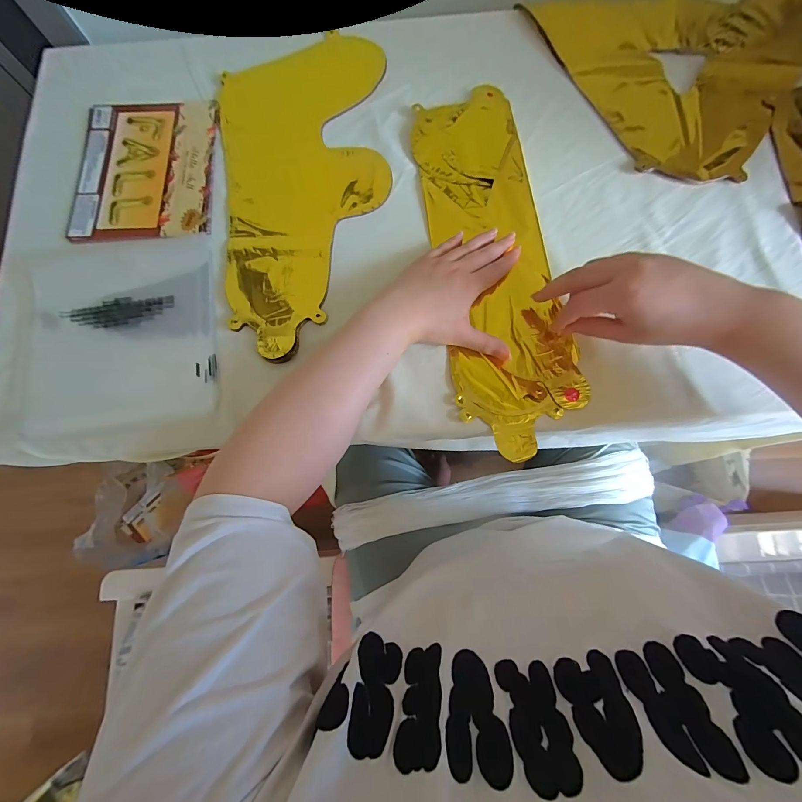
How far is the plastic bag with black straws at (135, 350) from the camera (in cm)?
37.8
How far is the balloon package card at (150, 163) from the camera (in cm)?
41.8
